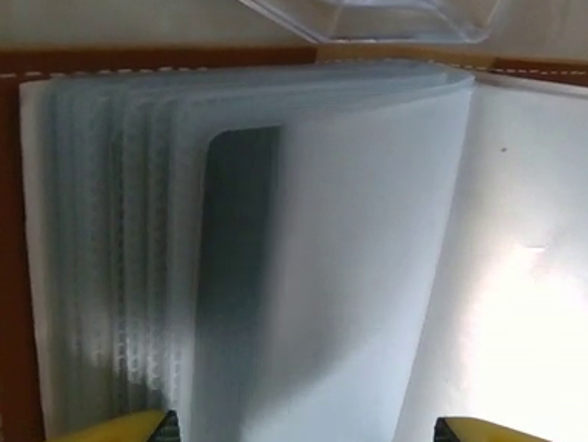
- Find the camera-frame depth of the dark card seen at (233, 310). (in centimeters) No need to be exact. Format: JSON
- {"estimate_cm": 8}
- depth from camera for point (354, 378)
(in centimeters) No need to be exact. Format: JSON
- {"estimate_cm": 11}
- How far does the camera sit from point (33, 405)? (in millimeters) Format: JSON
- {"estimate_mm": 92}
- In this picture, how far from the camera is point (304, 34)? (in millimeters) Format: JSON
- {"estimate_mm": 103}
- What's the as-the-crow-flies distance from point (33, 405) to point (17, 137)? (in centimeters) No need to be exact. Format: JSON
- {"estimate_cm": 4}
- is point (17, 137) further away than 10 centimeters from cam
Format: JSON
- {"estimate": false}
